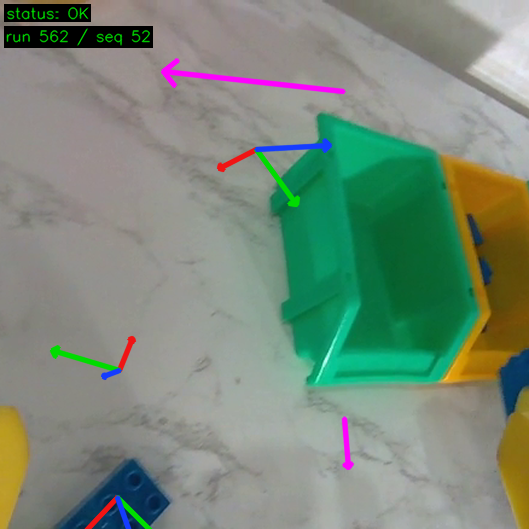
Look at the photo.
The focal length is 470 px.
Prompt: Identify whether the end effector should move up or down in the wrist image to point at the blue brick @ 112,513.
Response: down

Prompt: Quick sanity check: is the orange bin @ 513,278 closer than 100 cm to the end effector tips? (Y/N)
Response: Y

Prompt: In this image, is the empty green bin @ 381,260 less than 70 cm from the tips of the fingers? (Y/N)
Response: Y

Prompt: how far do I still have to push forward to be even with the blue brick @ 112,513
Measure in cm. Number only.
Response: 7.6

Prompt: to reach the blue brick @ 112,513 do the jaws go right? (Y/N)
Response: N

